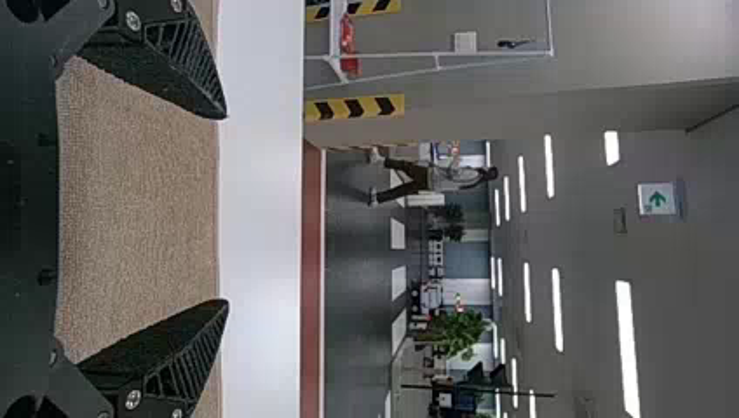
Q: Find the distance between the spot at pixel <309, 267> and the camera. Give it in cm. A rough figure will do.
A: 294 centimeters.
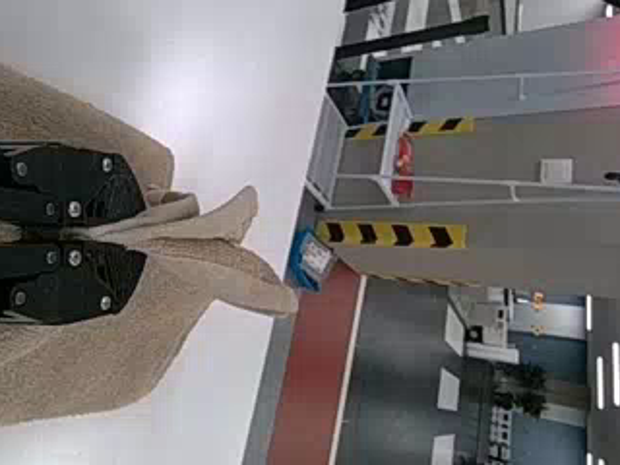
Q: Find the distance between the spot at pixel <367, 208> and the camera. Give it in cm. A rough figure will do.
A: 227 centimeters.
